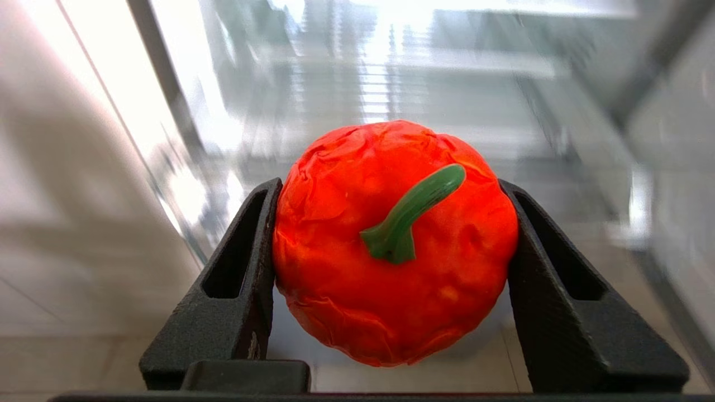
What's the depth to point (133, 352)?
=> 41.7 inches
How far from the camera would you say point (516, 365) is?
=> 41.5 inches
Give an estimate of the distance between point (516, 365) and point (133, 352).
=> 44.5 inches
